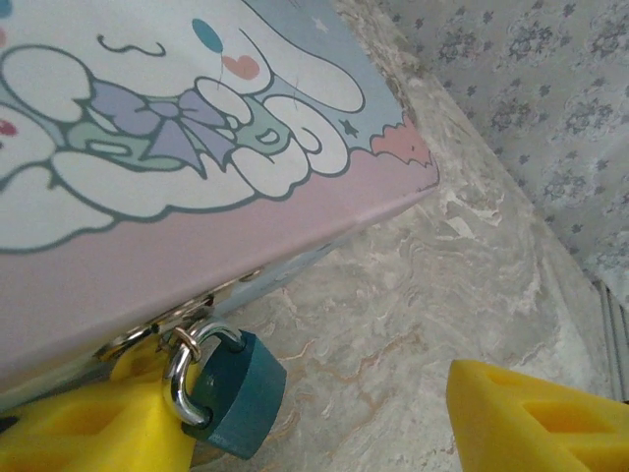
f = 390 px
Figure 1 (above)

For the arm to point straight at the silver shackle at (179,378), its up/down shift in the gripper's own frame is 1.6 centimeters up.
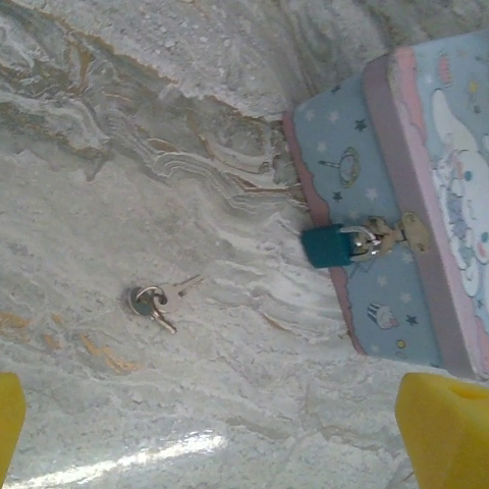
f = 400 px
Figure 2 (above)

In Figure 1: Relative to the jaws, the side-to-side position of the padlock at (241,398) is 1.8 centimeters left.
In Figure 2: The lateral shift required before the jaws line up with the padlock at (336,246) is 7.3 centimeters right.
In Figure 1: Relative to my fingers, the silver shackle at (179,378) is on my left.
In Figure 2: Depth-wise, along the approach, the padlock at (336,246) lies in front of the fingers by 13.8 centimeters.
